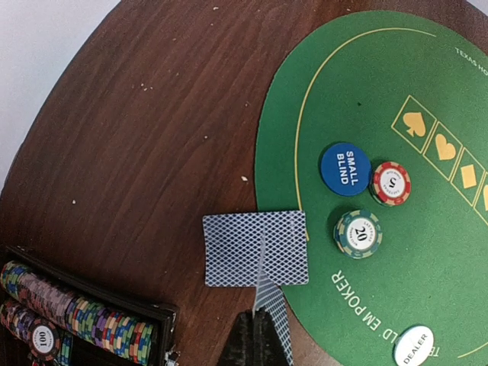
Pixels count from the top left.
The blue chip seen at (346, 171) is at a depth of 22 cm.
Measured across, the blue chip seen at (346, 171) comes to 5 cm.
